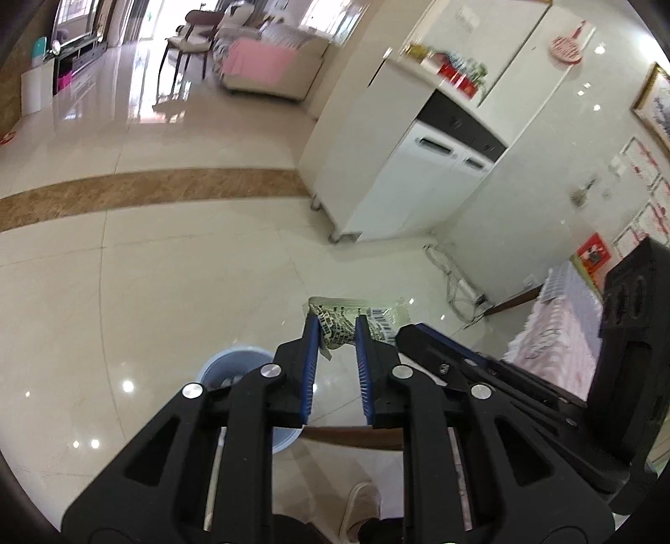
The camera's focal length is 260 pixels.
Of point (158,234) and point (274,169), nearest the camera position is point (158,234).
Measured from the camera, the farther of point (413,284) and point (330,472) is point (413,284).
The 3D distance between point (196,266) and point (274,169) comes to 814 mm.
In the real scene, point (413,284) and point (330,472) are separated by 1006 mm, point to point.
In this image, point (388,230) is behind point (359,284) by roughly 235 mm.
